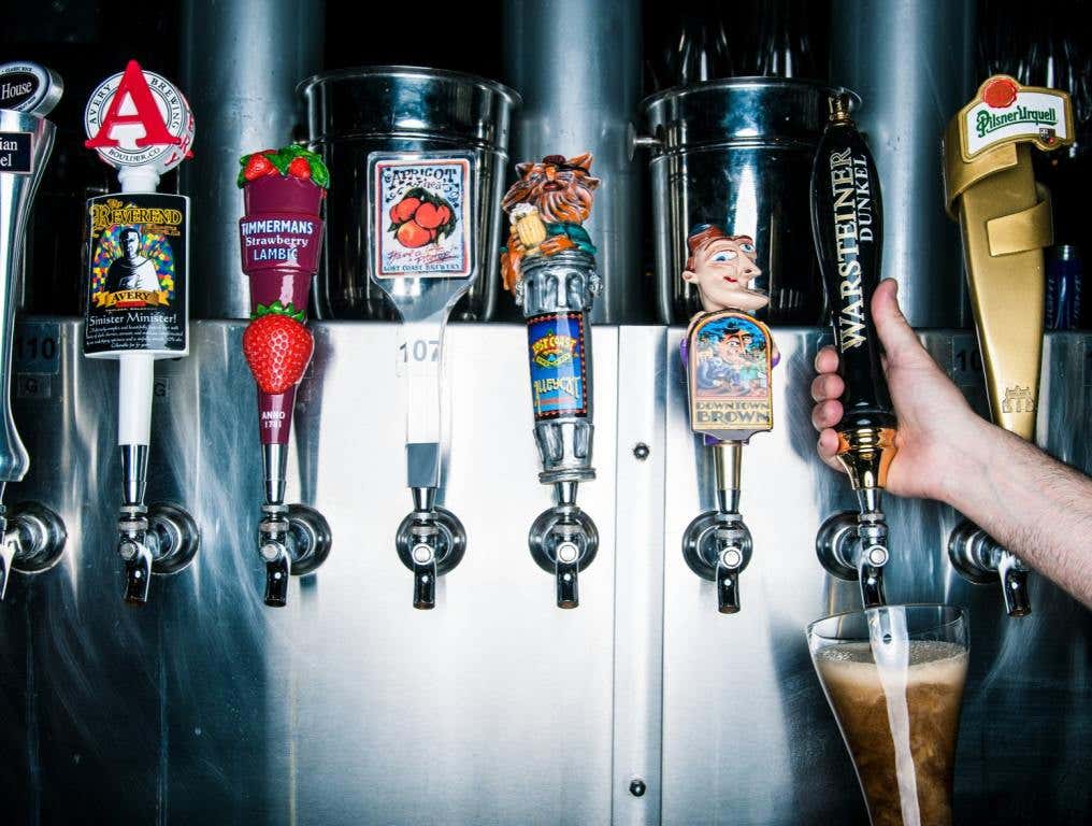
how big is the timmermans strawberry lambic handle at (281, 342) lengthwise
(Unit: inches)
The length of the timmermans strawberry lambic handle at (281, 342) is about 13.5 inches.
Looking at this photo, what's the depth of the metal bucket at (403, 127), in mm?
The distance between the lens and the metal bucket at (403, 127) is 1400 millimetres.
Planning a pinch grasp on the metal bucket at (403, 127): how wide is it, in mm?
Width-wise, the metal bucket at (403, 127) comes in at 201 millimetres.
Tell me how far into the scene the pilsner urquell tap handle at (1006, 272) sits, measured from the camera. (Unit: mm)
The pilsner urquell tap handle at (1006, 272) appears at a camera distance of 1367 millimetres.
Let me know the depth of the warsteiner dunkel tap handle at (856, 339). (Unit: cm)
The warsteiner dunkel tap handle at (856, 339) lies at roughly 132.6 centimetres from the camera.
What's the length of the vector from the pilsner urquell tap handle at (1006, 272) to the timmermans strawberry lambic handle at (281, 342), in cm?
The actual distance between the pilsner urquell tap handle at (1006, 272) and the timmermans strawberry lambic handle at (281, 342) is close to 56.1 centimetres.
